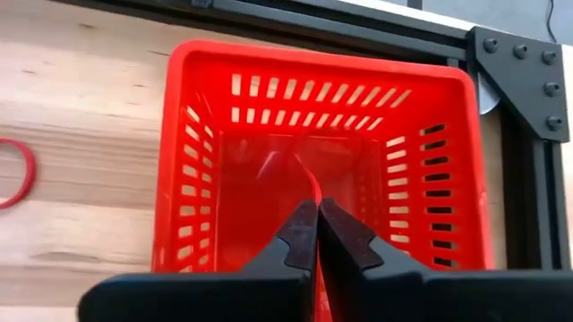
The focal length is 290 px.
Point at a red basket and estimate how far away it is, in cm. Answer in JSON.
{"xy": [297, 125], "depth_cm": 14.4}
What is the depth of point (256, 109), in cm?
12.9
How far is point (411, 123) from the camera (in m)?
0.138
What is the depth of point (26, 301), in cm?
12.2
